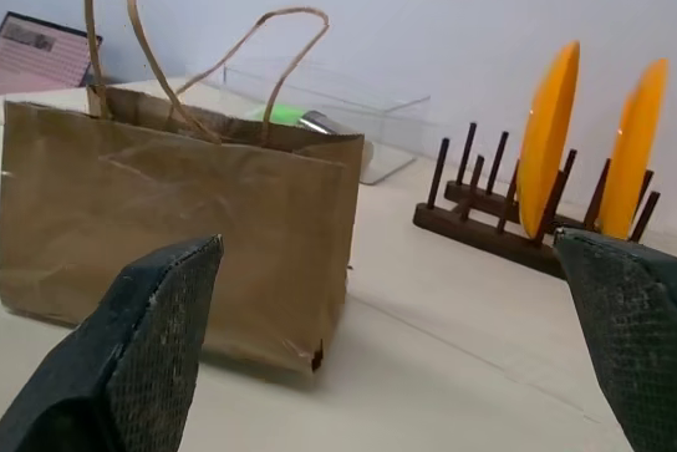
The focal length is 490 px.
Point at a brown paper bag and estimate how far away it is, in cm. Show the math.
Pixel: (105, 186)
Endpoints: (5, 118), (356, 190)
Size in the image = sqrt((356 - 5)^2 + (190 - 118)^2) = 358 px
Physical size: about 19.7 cm
Depth = focal length * physical size / size in the image = 490 * 19.7 / 358 = 27.0 cm
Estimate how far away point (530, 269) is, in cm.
46.1
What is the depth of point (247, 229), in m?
0.256
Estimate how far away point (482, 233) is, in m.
0.476
